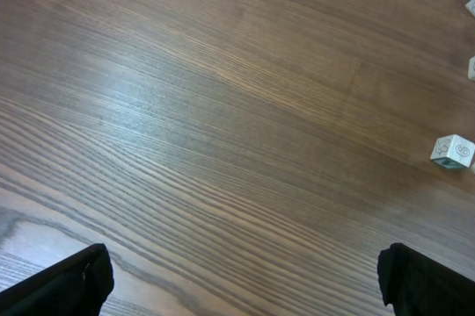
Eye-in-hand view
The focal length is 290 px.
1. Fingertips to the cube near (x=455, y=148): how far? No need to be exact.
About 34 cm
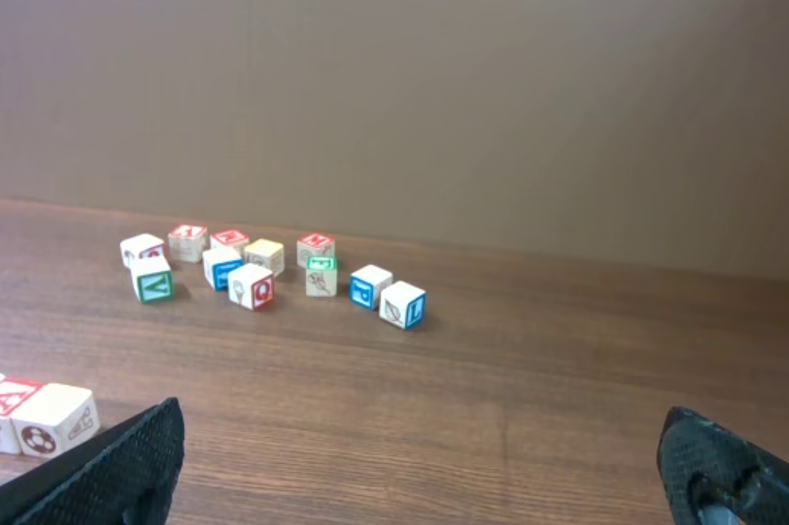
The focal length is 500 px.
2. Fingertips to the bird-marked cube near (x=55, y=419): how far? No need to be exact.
About 30 cm
